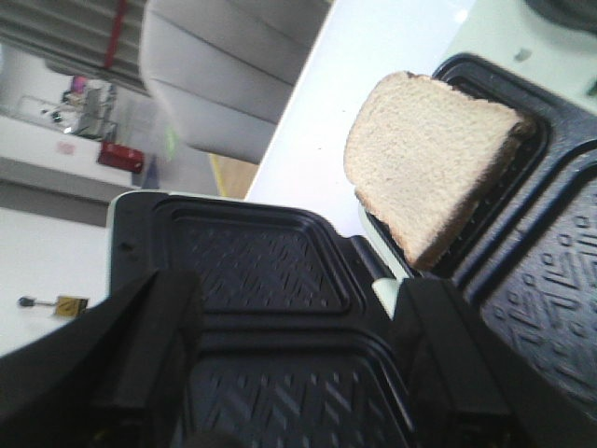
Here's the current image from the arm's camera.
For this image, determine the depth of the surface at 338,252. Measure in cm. ~33.9 cm
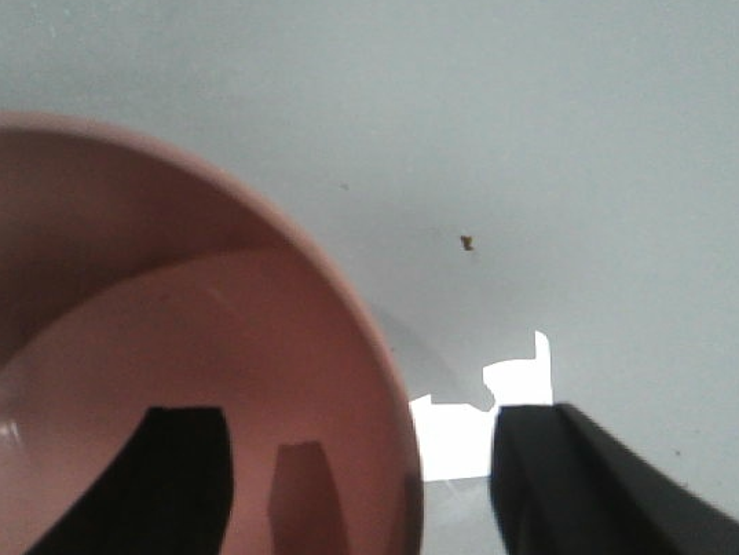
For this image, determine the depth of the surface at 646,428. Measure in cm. ~18.4 cm
